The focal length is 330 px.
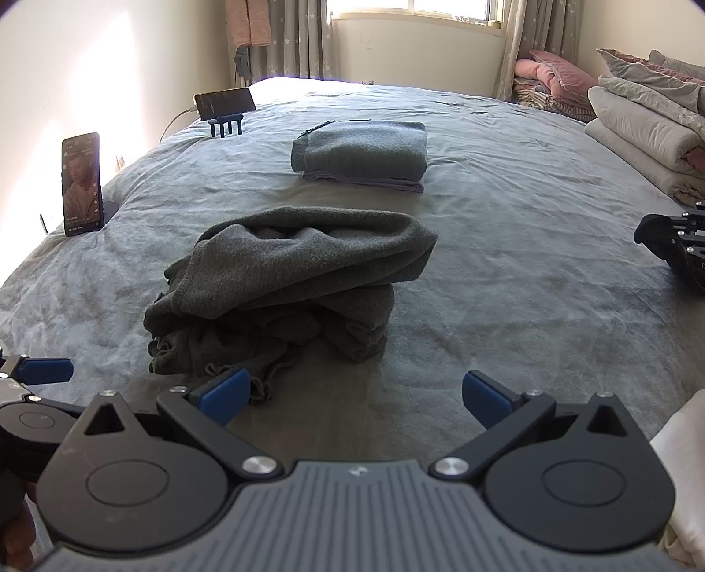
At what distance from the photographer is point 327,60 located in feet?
6.226

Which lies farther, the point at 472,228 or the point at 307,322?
the point at 472,228

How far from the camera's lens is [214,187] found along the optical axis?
0.462m

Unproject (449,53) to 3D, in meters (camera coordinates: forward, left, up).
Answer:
(1.888, -0.697, 1.783)

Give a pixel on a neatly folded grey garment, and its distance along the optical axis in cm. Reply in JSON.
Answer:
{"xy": [364, 152], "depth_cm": 43.3}

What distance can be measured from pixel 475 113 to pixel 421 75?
4.856 feet

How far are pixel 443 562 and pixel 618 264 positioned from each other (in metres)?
0.486

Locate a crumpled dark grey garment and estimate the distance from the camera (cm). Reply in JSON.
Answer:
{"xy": [291, 282], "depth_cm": 19.5}

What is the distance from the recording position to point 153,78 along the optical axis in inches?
48.04

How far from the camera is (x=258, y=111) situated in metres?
0.871

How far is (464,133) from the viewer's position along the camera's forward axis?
2.382 feet

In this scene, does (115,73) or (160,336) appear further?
(115,73)

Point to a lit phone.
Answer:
[82,185]

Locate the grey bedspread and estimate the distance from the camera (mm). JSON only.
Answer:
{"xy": [529, 247], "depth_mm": 365}

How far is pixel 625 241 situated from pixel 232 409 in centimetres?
58.4

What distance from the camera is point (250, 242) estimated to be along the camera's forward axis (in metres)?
0.207

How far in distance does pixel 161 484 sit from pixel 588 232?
1.795 feet

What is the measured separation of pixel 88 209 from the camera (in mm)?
383

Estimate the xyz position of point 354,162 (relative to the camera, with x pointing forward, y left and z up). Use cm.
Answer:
(43.9, 0.2, 18.4)

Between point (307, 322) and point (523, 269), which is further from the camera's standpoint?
point (523, 269)

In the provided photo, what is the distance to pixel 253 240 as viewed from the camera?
20.8 centimetres
